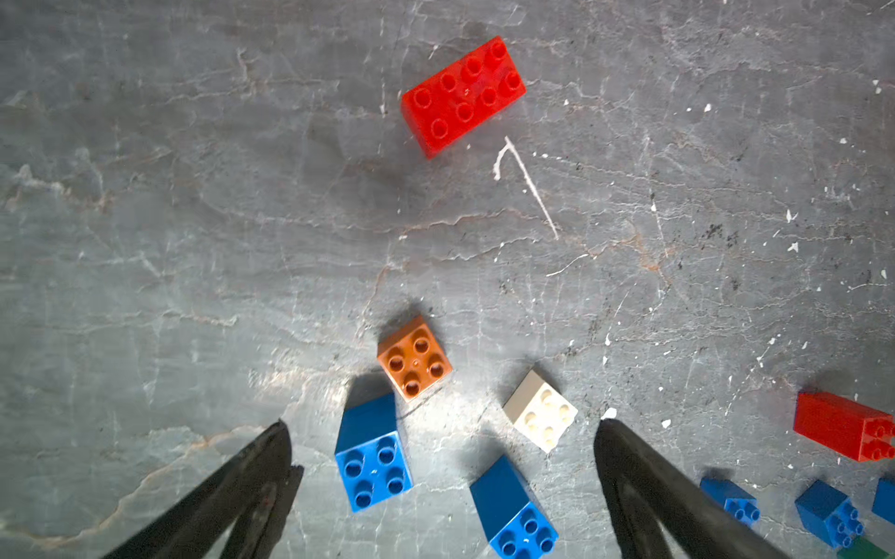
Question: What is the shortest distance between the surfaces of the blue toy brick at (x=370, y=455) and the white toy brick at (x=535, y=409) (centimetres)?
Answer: Roughly 6.5 centimetres.

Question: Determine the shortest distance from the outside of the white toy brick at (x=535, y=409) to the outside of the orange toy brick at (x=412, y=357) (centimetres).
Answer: Roughly 4.9 centimetres.

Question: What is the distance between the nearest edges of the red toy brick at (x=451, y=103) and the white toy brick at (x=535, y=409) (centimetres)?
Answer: Roughly 13.7 centimetres.

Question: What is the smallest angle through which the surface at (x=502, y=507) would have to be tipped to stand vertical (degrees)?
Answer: Roughly 2 deg.

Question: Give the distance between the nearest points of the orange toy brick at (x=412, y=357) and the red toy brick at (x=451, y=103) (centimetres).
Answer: Roughly 8.1 centimetres.

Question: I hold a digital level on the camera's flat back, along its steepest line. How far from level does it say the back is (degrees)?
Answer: Roughly 14 deg.

